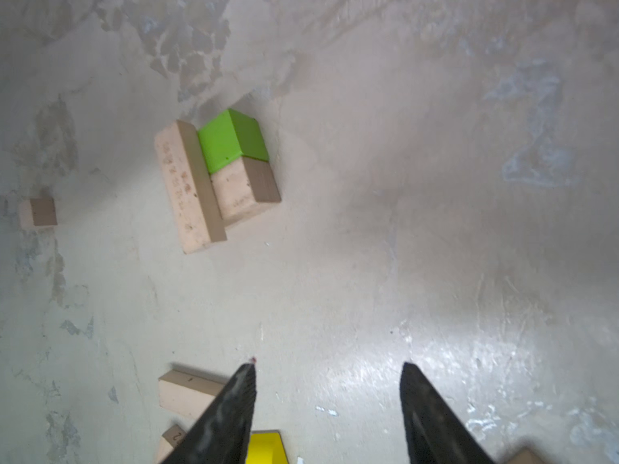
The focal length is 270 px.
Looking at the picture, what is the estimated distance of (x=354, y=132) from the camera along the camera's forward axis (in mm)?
167

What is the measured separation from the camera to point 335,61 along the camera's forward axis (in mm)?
169

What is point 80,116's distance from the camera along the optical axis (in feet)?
0.97

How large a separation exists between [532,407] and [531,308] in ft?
0.16

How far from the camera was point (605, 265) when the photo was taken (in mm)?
117

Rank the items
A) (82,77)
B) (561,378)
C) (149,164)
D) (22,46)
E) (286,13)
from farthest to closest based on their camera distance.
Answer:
(22,46) > (82,77) > (149,164) > (286,13) > (561,378)

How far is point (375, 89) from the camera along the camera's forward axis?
0.520 ft

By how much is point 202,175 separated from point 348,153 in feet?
0.30

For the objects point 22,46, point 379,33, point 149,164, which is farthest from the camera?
point 22,46

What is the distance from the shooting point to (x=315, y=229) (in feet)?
0.60

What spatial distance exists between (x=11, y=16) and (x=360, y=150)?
462 millimetres

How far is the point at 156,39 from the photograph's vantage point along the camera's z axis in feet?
0.78

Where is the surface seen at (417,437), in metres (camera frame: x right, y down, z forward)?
(0.032, 0.057, 0.080)

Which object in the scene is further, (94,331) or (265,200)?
(94,331)

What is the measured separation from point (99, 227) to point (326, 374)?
0.27m

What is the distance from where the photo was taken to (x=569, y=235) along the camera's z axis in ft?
0.40

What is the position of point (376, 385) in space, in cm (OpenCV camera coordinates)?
(4.3, 9.2, 17.3)

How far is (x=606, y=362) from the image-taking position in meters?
0.12

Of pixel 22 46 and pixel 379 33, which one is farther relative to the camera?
pixel 22 46

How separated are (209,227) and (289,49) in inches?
4.80

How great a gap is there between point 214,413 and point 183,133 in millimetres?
153

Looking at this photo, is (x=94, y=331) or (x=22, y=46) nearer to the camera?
(x=94, y=331)

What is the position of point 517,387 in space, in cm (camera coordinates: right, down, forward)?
(11.0, 7.7, 13.7)
